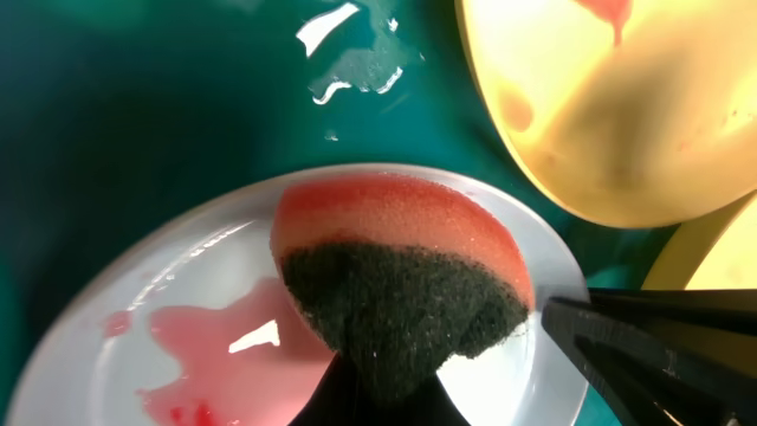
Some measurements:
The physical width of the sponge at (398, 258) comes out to 2 inches.
